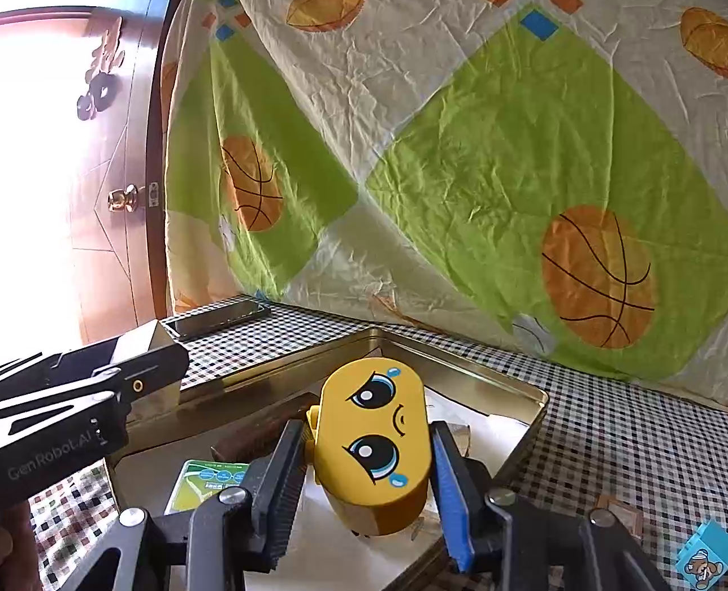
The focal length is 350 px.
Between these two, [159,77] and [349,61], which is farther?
[159,77]

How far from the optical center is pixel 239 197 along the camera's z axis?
0.527 meters

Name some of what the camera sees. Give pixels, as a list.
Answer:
- small blue bear block (706,564)

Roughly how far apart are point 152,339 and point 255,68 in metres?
0.531

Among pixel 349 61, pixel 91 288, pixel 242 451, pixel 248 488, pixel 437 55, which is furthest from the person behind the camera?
pixel 91 288

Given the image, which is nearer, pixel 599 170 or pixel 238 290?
pixel 599 170

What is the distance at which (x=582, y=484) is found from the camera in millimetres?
201

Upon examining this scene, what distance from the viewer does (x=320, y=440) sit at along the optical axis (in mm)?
106

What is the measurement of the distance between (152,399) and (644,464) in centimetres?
38.1

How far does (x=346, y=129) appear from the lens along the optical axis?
1.425ft

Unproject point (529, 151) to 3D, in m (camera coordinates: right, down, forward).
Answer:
(0.183, -0.167, 0.336)

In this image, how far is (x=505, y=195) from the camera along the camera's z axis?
0.362m

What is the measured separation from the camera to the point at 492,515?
0.065 meters

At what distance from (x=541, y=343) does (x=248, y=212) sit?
471mm

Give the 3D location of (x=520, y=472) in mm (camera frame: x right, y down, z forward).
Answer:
(122, 132, 221)

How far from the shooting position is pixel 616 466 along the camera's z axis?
214 mm

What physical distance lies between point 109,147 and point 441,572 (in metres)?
1.043

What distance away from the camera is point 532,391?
0.251 meters
